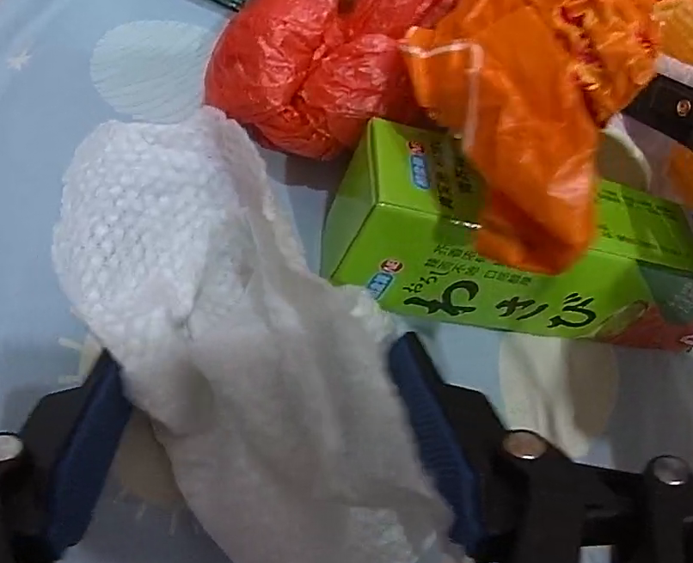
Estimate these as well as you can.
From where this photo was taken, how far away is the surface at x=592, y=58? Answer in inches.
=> Roughly 3.5 inches
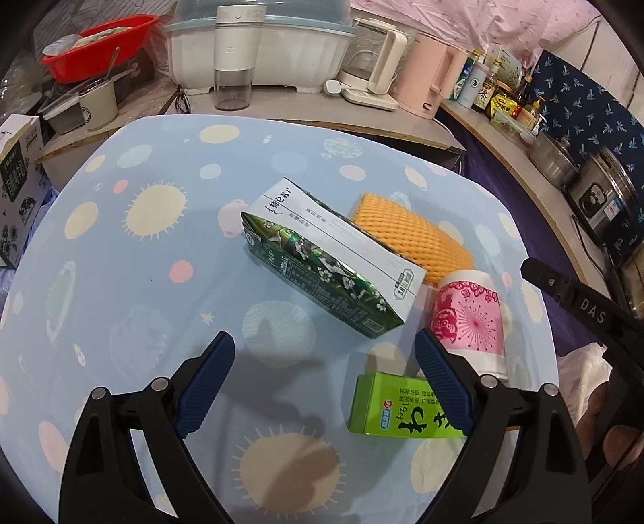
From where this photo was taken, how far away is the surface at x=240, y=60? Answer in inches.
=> Roughly 11.5 inches
